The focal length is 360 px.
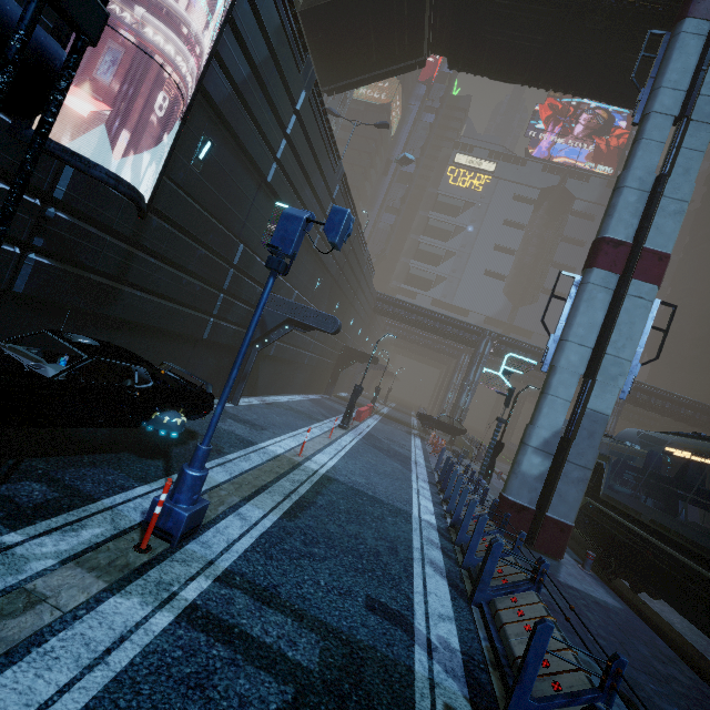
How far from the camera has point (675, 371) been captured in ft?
230

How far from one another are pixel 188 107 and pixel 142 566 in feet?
29.3

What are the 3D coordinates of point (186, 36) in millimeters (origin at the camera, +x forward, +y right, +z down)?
(7762, -3675, -6973)

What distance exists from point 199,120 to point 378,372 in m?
54.1

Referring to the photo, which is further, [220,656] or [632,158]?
[632,158]

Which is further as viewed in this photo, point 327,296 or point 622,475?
point 327,296

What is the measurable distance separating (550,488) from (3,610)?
12157 mm

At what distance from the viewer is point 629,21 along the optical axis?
559 inches

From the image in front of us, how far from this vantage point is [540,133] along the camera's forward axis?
7856cm

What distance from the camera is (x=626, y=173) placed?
11.7 meters

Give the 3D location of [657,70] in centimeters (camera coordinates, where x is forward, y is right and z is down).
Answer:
(1207, 1028, -968)

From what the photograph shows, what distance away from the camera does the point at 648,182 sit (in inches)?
452

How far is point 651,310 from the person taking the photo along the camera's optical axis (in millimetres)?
11383

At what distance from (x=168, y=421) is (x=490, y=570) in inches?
258

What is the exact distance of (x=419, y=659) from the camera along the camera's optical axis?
4.71 m

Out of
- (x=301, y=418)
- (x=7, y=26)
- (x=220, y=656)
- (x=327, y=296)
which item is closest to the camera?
(x=7, y=26)

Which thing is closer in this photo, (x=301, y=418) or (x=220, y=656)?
(x=220, y=656)

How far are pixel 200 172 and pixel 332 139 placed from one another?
977 centimetres

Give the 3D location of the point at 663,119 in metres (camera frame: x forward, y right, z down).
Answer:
(11.64, 10.13, -7.73)

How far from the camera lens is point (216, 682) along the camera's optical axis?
11.2ft

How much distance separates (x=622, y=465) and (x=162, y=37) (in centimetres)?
1884

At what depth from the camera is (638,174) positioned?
1155 centimetres

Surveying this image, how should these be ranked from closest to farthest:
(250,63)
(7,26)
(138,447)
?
(7,26) < (138,447) < (250,63)
